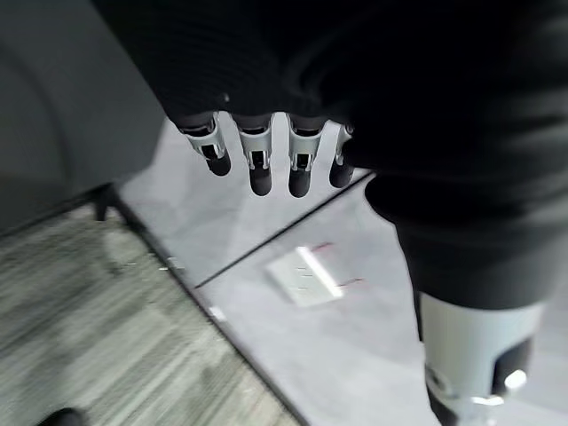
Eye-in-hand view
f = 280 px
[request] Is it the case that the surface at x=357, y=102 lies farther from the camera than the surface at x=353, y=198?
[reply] no
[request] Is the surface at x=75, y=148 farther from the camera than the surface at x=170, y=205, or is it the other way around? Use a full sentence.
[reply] Of the pair the surface at x=75, y=148 and the surface at x=170, y=205, the one farther out is the surface at x=170, y=205.
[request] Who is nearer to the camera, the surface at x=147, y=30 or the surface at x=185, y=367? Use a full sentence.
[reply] For the surface at x=147, y=30 versus the surface at x=185, y=367, closer to the camera is the surface at x=147, y=30.
